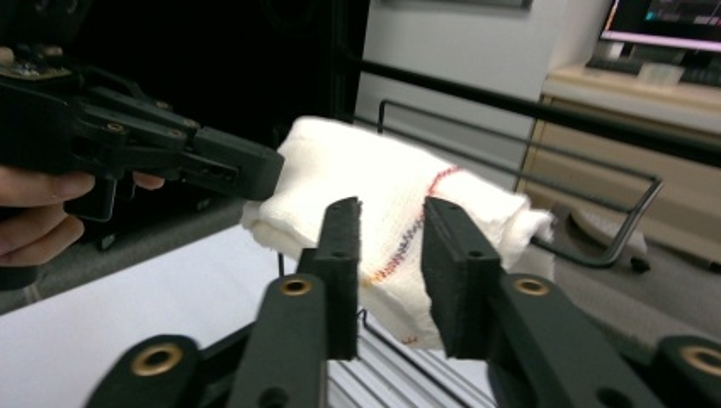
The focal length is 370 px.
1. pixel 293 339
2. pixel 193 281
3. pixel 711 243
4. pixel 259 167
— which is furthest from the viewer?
pixel 711 243

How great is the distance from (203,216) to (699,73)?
192.7 centimetres

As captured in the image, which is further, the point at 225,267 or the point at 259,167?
the point at 225,267

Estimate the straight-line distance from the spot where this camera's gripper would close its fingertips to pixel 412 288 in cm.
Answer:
5.0

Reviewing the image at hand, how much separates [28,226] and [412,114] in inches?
60.19

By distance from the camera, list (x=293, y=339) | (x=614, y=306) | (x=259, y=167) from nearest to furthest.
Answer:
1. (x=293, y=339)
2. (x=259, y=167)
3. (x=614, y=306)

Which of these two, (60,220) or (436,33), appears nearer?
(60,220)

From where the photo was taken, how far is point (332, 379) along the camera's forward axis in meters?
0.37

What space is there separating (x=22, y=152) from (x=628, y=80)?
1.41 metres

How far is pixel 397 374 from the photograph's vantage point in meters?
0.38

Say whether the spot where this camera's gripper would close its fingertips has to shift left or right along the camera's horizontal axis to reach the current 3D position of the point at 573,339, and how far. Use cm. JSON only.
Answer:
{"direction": "right", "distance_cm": 2.3}

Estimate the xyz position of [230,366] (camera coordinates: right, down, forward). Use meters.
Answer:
(-0.022, 0.027, 0.062)

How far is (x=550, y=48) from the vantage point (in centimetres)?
113.4

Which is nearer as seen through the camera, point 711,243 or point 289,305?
point 289,305

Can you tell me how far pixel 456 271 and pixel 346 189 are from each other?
0.11m

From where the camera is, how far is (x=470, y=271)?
0.241 feet

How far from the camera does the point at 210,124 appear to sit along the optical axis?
1395 millimetres

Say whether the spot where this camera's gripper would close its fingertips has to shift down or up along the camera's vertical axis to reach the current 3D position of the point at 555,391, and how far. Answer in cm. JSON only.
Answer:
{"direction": "down", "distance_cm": 1.8}

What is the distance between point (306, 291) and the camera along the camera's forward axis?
0.216 ft

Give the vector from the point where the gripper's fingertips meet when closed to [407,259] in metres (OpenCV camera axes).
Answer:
(0.011, 0.017, 0.044)

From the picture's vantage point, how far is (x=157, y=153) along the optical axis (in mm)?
153

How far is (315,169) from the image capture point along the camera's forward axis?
0.624 feet

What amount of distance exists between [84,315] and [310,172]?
392 mm

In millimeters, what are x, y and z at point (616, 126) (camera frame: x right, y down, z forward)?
(578, -173, 826)

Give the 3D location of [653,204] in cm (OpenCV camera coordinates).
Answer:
(89.5, 0.4, 111.6)

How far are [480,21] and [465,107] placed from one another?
0.30m

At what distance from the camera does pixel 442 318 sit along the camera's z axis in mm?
87
